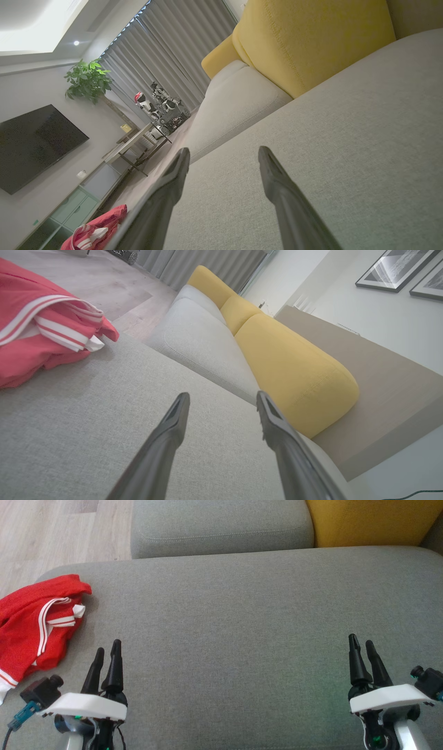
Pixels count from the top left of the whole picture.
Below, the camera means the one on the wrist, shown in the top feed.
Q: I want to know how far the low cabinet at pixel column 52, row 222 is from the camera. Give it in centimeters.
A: 164.2 cm
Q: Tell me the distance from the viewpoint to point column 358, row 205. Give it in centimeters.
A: 17.0 cm
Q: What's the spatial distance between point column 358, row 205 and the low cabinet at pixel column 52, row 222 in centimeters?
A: 249.9 cm
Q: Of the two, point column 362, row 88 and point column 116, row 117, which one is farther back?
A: point column 116, row 117
